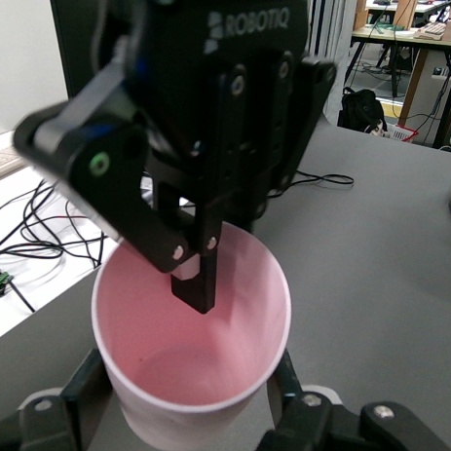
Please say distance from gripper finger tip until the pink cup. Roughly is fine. The pink cup is 27 mm away.
